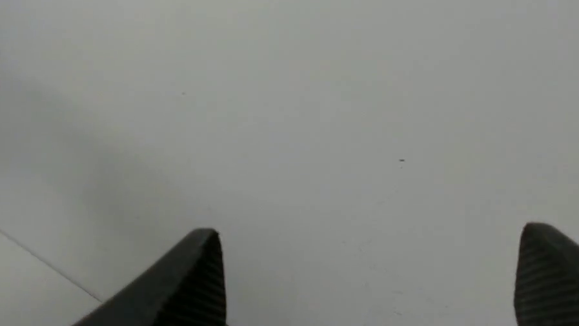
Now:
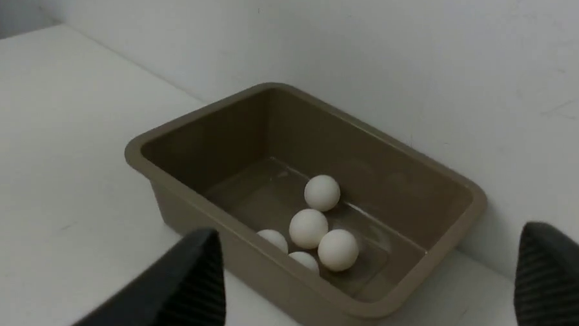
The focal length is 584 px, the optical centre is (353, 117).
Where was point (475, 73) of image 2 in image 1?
[333, 302]
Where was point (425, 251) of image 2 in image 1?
out of view
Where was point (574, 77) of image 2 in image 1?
[413, 318]
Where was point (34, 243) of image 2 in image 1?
out of view
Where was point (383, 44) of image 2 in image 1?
[254, 263]
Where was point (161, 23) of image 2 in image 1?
[48, 211]
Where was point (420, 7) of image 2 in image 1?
[286, 238]
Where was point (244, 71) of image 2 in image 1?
[127, 267]
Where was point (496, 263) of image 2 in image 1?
out of view
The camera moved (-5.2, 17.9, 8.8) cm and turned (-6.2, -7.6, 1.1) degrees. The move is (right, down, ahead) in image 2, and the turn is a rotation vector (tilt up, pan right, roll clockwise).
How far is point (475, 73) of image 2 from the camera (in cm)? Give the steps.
Same point in image 1: (333, 302)
Lens distortion: small
Without the rotation = (333, 302) rotated by (6.2, 7.6, -1.1) degrees = (413, 235)
Shift in y = 235 - 73 = 162 px
Pixels from centre = 235 - 117 = 118 px
Depth = (focal length · move down - pixels from centre · move ahead) / shift = (584 · 17.9 - 118 · 8.8) / 162 = (10453.6 - 1038.4) / 162 = 9415.2 / 162 = 58.1 cm
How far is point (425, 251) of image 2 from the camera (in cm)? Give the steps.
Same point in image 1: out of view, so can't triangulate
Depth ≈ 65.3 cm
